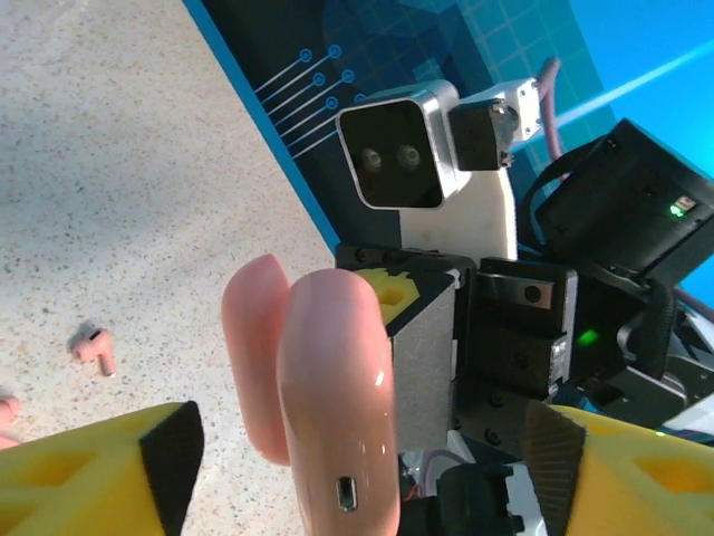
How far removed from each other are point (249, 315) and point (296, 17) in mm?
614

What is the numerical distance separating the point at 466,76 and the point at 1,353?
22.02 inches

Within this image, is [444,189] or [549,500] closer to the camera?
[549,500]

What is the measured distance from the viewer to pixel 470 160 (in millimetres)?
153

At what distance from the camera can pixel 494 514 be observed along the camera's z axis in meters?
0.385

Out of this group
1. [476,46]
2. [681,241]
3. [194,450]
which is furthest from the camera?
[476,46]

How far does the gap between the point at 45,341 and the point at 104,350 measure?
0.032 meters

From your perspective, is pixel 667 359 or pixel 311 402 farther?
pixel 667 359

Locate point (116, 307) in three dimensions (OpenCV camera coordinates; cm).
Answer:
(-17.1, 2.9, 30.7)

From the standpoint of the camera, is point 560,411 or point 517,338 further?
point 517,338

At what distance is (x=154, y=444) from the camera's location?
7.7 cm

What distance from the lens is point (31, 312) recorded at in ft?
0.846

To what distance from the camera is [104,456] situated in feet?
0.225

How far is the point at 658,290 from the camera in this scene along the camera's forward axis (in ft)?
0.670

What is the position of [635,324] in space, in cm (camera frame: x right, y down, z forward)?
(13.7, 2.8, 21.2)

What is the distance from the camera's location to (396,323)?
0.127 metres

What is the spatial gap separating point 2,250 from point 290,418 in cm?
27.1

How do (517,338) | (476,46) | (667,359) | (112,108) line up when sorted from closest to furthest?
(517,338) → (667,359) → (112,108) → (476,46)

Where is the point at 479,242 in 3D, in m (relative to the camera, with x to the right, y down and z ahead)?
(0.049, -0.010, 0.173)

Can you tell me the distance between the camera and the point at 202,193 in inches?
17.25

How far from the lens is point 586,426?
78 millimetres

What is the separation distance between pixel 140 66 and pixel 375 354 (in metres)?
0.472

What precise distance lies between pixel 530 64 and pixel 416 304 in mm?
528
